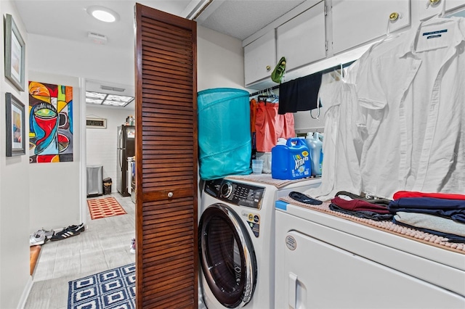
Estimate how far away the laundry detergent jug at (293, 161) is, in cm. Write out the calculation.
Edge pixels: (291, 137), (291, 180)
Actual size ~ 28.9 cm
Apparent size = 180 - 137 = 43 px
Focal length ~ 220 px
Distance from the camera = focal length * actual size / apparent size = 220 * 28.9 / 43 = 147.9 cm
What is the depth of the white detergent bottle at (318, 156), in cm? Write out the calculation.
Edge pixels: (318, 132), (318, 176)
Actual size ~ 32.9 cm
Apparent size = 176 - 132 = 44 px
Distance from the camera = focal length * actual size / apparent size = 220 * 32.9 / 44 = 164.5 cm
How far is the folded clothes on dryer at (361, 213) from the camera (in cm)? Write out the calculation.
Edge pixels: (328, 207), (392, 219)
Actual size ~ 26.6 cm
Apparent size = sqrt((392 - 328)**2 + (219 - 207)**2) = 65 px
Distance from the camera = focal length * actual size / apparent size = 220 * 26.6 / 65 = 90.0 cm
